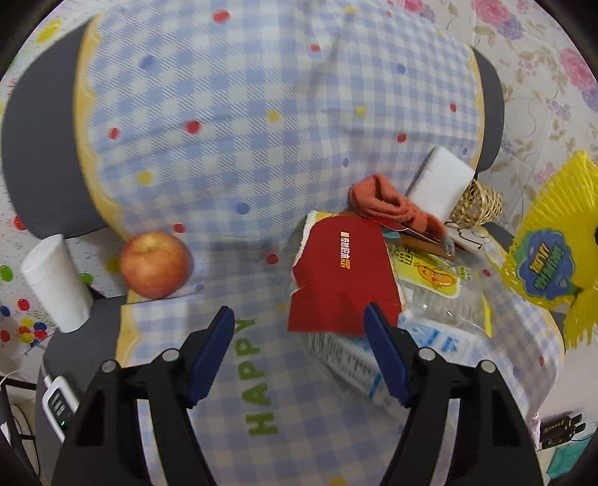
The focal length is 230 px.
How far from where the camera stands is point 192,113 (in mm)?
158

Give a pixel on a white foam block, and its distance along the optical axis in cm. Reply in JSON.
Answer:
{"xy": [441, 180], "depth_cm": 27.3}

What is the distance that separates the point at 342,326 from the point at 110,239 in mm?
447

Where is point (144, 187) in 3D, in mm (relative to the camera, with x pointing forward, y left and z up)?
(186, 153, 64)

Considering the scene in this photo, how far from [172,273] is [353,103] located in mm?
266

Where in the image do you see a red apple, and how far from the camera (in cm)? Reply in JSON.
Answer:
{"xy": [155, 264], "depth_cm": 20.4}

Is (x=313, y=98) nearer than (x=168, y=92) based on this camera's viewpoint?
No

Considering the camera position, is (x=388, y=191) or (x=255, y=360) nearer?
(x=255, y=360)

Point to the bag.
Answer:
(549, 239)

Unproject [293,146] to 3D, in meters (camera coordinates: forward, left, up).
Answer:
(0.207, 0.005, 0.103)

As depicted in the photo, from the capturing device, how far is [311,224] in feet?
0.727

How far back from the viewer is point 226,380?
0.548ft

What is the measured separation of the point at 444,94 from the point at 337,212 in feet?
0.833

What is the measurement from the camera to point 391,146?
258mm

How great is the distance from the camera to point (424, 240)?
0.229 metres

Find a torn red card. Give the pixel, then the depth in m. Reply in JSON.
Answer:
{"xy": [344, 277], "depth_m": 0.161}

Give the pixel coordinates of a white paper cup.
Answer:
(56,284)

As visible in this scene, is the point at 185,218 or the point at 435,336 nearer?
the point at 435,336

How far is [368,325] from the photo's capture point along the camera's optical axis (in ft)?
0.336

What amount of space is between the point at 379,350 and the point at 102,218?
0.937ft

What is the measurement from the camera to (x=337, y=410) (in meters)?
0.144

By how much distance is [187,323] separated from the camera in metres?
0.207

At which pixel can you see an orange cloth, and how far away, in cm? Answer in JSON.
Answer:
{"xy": [392, 202], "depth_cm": 25.8}
